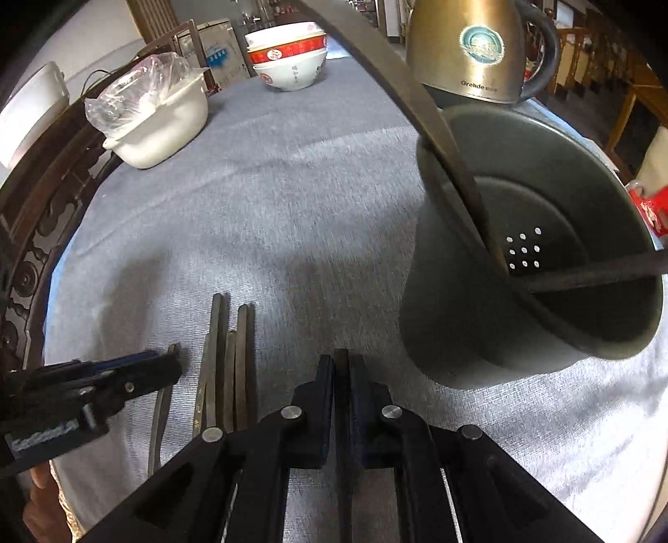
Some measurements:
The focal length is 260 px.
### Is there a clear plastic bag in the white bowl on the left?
Yes, there is.

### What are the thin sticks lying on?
A greyish-blue tablecloth.

### Of the single dark chopstick at column 340, row 363 and pixel column 443, row 308, which one is farther from the camera? Use a full sentence.
Of the pair pixel column 443, row 308 and the single dark chopstick at column 340, row 363, the one farther out is the single dark chopstick at column 340, row 363.

### Need to know the nearer one: the dark holder cup at column 501, row 292 or pixel column 376, row 459. Use a full sentence.
Of the dark holder cup at column 501, row 292 and pixel column 376, row 459, nearest the camera position is the dark holder cup at column 501, row 292.

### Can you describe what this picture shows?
Black gripper jaws reach over a cloth-covered table with several thin sticks, a dark container with holes in its base holding long utensils, a metallic jug, and some white bowls.

